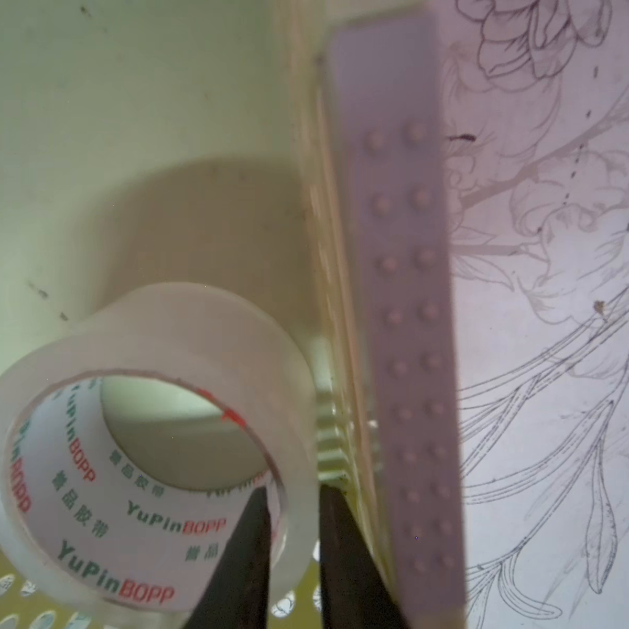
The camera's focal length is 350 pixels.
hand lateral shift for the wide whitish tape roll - 0.06 metres left.
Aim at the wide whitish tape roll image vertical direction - Down.
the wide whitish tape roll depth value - 0.12 metres.
